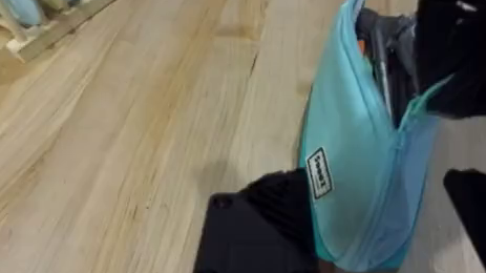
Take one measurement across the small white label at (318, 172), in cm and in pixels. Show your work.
True span ≈ 3.1 cm
Edge pixels: (314, 153), (324, 196)
Span in pixels = √((324 - 314)² + (196 - 153)²) = 44 px
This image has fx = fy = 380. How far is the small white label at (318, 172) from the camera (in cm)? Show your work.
Depth = focal length × true span / span in pixels = 380 × 3.1 / 44 = 26.8 cm
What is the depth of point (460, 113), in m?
0.17
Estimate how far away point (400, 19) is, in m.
0.34
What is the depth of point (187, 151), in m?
0.30
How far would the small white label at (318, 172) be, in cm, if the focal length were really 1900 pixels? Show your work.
Depth = focal length × true span / span in pixels = 1900 × 3.1 / 44 = 133.9 cm
